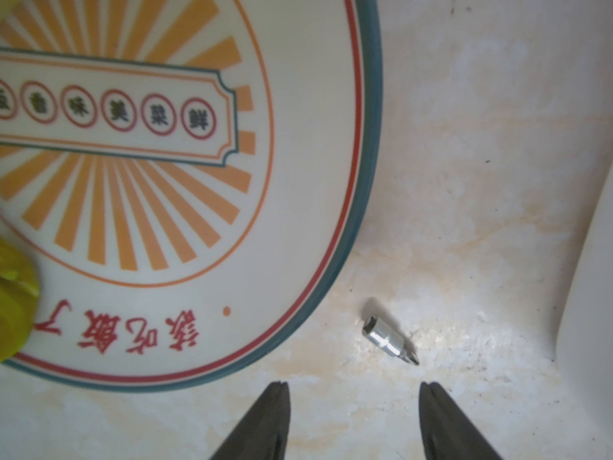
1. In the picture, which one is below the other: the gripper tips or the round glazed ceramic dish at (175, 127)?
the gripper tips
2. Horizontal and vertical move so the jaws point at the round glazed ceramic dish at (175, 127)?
left 6.1 centimetres, up 8.0 centimetres
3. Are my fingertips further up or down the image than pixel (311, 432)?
up
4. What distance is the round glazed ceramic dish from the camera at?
9.3 centimetres
